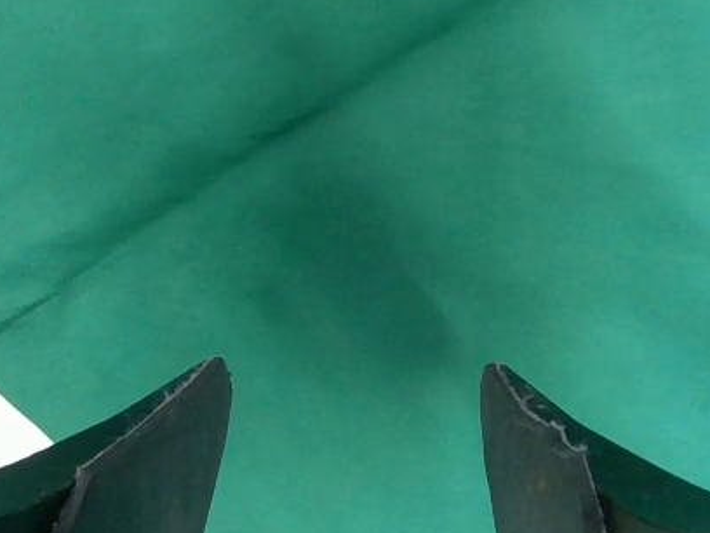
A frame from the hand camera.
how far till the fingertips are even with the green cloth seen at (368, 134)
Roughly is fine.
Something like 4 centimetres.
